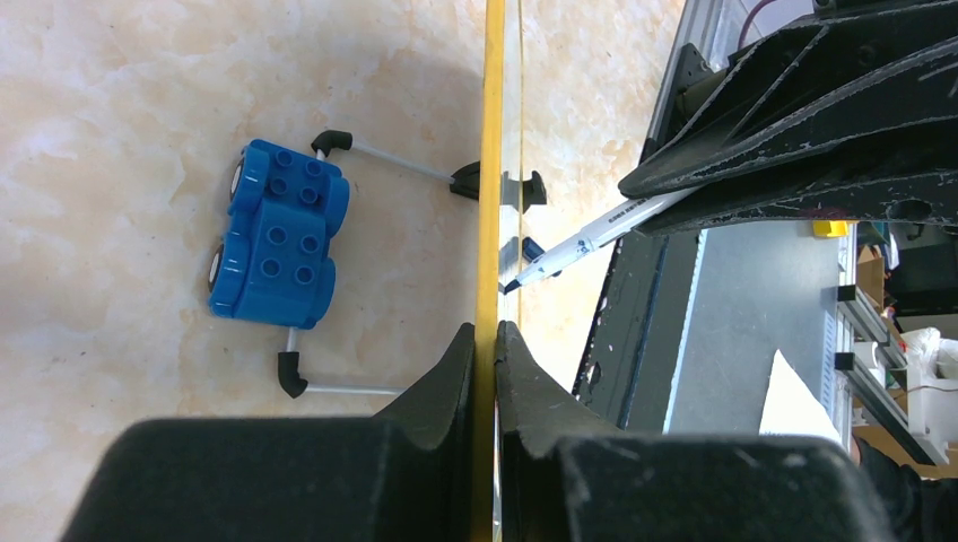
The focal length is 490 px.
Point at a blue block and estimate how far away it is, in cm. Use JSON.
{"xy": [273, 276], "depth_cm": 23.2}
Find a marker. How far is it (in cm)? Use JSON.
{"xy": [614, 225], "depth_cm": 17.3}
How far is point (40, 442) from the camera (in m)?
0.202
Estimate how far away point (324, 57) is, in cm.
30.7
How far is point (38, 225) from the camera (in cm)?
21.1
